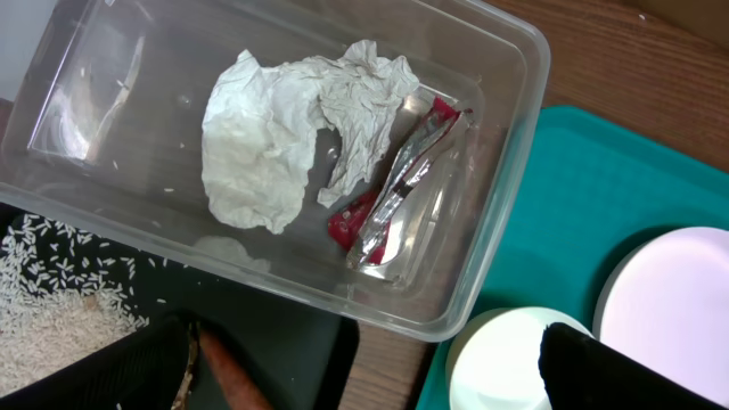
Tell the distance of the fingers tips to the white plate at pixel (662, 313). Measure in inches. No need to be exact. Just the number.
14
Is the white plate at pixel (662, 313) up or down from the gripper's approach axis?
down
